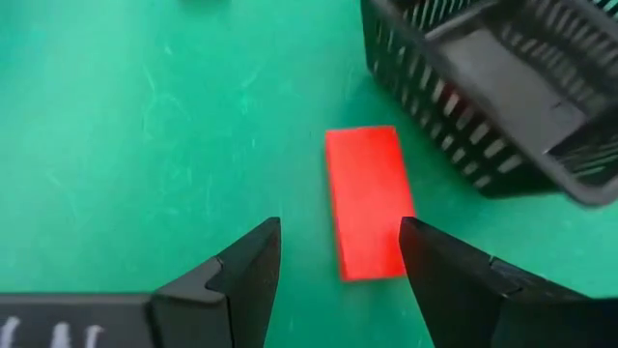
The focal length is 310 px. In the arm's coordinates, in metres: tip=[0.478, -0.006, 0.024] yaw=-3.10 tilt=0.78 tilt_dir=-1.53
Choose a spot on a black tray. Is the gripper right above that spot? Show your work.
Black tray: at (502, 97)
Where the gripper would land: (339, 233)
Gap right in the picture ~ 0.085 m
Gap up in the picture ~ 0.071 m
Picture right, in the arm's axes = (cos(yaw), sin(yaw)) = (cos(-3.10), sin(-3.10)) = (-0.999, -0.042)
Picture up, in the arm's axes = (-sin(yaw), cos(yaw)) = (0.042, -0.999)
Move = gap right * picture right + gap up * picture up = 0.085 * (-0.999, -0.042) + 0.071 * (0.042, -0.999) = (-0.082, -0.074) m
Target = tip + move = (0.478, -0.006) + (-0.082, -0.074) = (0.396, -0.080) m
Length of the move = sqrt((-0.082)**2 + (-0.074)**2) = 0.110 m
Lined up (within 0.02 m)? 0.110 >= 0.02, so no
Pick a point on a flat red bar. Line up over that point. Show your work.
Flat red bar: at (367, 201)
Where the gripper would land: (339, 233)
Gap right in the picture ~ 0.012 m
Gap up in the picture ~ 0.013 m
Picture right, in the arm's axes = (cos(yaw), sin(yaw)) = (cos(-3.10), sin(-3.10)) = (-0.999, -0.042)
Picture up, in the arm's axes = (-sin(yaw), cos(yaw)) = (0.042, -0.999)
Move = gap right * picture right + gap up * picture up = 0.012 * (-0.999, -0.042) + 0.013 * (0.042, -0.999) = (-0.011, -0.013) m
Target = tip + move = (0.478, -0.006) + (-0.011, -0.013) = (0.467, -0.019) m
Length of the move = sqrt((-0.011)**2 + (-0.013)**2) = 0.017 m
Lined up before moving (within 0.02 m)? 0.017 < 0.02, so yes
